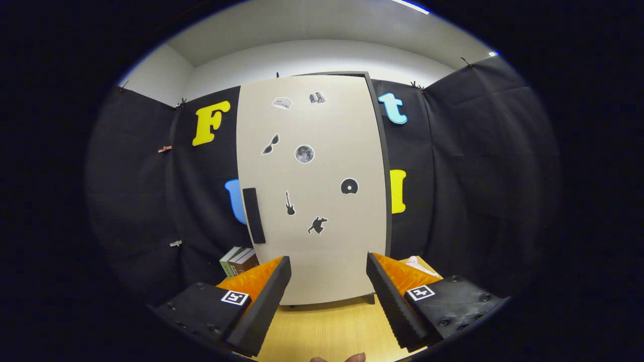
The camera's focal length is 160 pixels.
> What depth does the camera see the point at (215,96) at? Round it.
31 inches
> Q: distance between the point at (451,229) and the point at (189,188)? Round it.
71 inches
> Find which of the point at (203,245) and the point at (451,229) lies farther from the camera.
The point at (451,229)
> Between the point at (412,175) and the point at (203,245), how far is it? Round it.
60 inches
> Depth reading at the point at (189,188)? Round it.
29 inches
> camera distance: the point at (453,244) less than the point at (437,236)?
Yes
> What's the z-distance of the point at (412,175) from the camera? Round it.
42 inches
